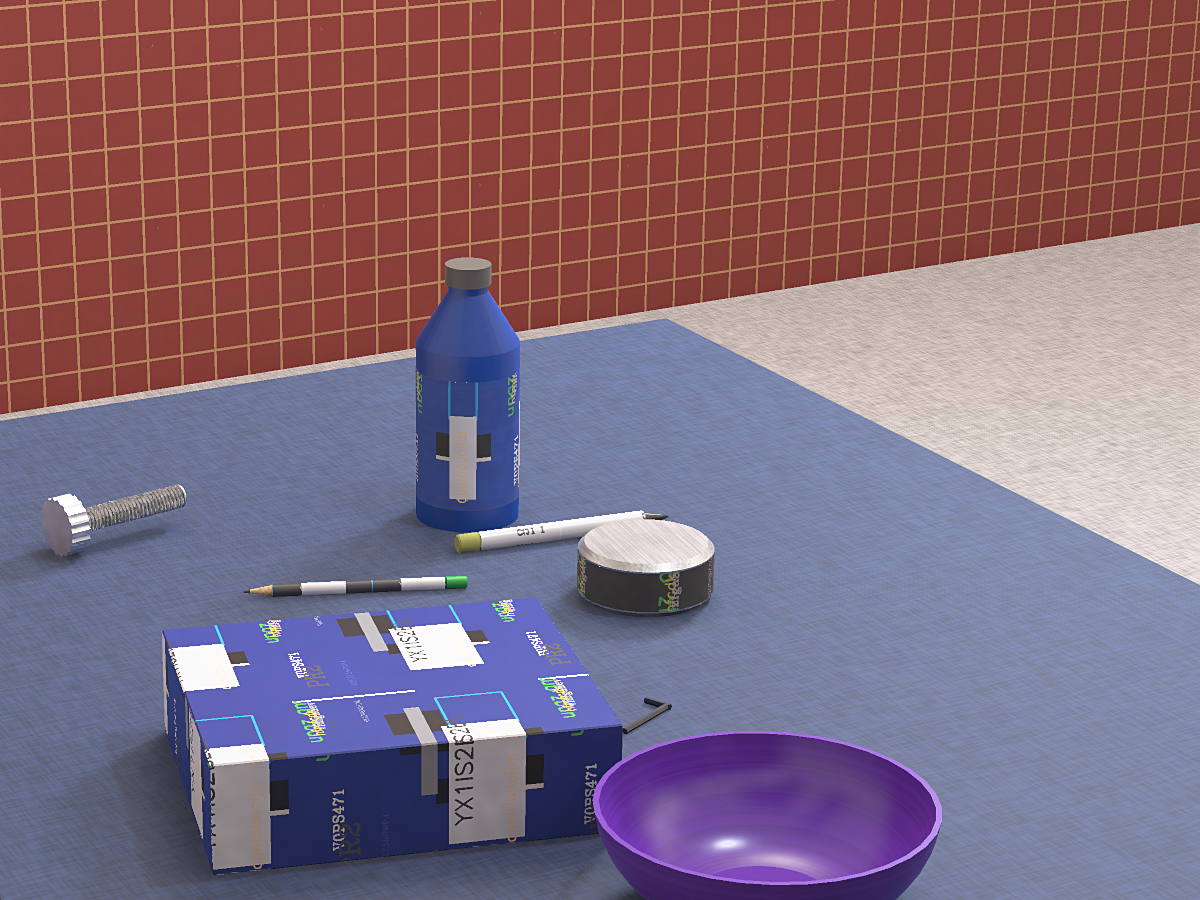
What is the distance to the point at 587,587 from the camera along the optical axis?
6.172ft

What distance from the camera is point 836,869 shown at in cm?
154.5

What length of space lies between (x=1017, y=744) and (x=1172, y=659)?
0.541ft

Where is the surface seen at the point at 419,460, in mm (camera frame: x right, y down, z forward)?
(-118, 7, 2007)

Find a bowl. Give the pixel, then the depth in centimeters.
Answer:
[766,819], 157.3 centimeters

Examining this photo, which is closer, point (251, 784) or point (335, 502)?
point (251, 784)

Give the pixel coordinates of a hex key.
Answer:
(650,715)

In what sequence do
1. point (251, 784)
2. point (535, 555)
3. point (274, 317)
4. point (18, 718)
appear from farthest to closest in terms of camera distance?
point (274, 317) > point (535, 555) > point (18, 718) > point (251, 784)

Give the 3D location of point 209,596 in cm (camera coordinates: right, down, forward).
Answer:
(-24.1, 9.1, 189.0)

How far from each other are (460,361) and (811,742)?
48.2 centimetres

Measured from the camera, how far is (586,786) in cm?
158.0

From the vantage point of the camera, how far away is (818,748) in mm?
1575

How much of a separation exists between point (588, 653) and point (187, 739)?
0.986 feet

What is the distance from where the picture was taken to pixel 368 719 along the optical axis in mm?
1574

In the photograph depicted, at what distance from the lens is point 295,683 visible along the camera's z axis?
1.615 metres

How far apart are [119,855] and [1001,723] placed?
1.658 feet

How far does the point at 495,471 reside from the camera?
1995 mm

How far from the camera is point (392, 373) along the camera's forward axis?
231.8 cm

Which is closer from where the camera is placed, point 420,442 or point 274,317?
point 420,442
